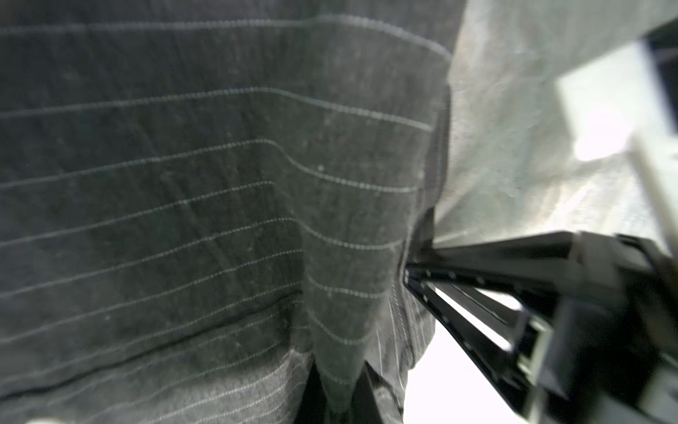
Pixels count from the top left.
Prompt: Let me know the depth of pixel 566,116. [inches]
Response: 6.5 inches

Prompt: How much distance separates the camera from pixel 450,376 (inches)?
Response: 8.5 inches

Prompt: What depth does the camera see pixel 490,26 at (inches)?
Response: 5.4 inches

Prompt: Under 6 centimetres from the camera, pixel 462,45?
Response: no

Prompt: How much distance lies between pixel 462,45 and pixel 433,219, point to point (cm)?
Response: 9.9 centimetres

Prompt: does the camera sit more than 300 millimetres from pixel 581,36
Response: no

